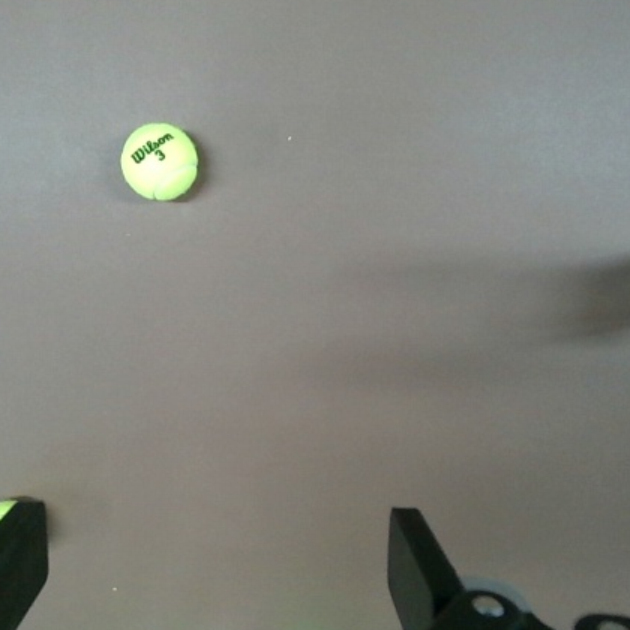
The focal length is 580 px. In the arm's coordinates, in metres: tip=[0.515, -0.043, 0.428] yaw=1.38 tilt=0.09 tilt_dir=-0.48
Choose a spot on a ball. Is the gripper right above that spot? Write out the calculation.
Ball: at (158, 159)
Spot straight below the gripper: (255, 308)
Error right in the picture ≈ -0.080 m
Error up in the picture ≈ 0.141 m
Picture right, in the arm's axes = (cos(yaw), sin(yaw)) = (cos(1.38), sin(1.38)) = (0.190, 0.982)
Picture up, in the arm's axes = (-sin(yaw), cos(yaw)) = (-0.982, 0.190)
Move = error right * picture right + error up * picture up = -0.080 * (0.190, 0.982) + 0.141 * (-0.982, 0.190) = (-0.154, -0.052) m
New position = tip + move = (0.515, -0.043) + (-0.154, -0.052) = (0.361, -0.095) m
Distance to move = sqrt((-0.154)^2 + (-0.052)^2) = 0.163 m
Lined up (within 0.02 m)? 0.163 >= 0.02, so no
